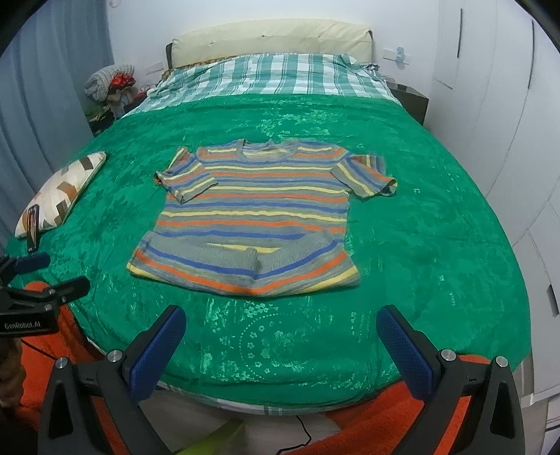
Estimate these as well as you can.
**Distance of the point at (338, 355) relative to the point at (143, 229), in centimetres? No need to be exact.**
Roughly 41 cm

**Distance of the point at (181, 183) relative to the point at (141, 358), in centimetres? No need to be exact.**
Roughly 48 cm

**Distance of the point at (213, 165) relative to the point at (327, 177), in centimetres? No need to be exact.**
Roughly 28 cm

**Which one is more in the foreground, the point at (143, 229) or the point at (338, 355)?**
The point at (338, 355)

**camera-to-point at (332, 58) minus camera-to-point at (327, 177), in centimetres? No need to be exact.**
Roughly 76 cm

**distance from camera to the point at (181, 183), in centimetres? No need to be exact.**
Roughly 48 cm

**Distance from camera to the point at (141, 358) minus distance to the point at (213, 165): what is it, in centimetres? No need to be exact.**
Roughly -47 cm

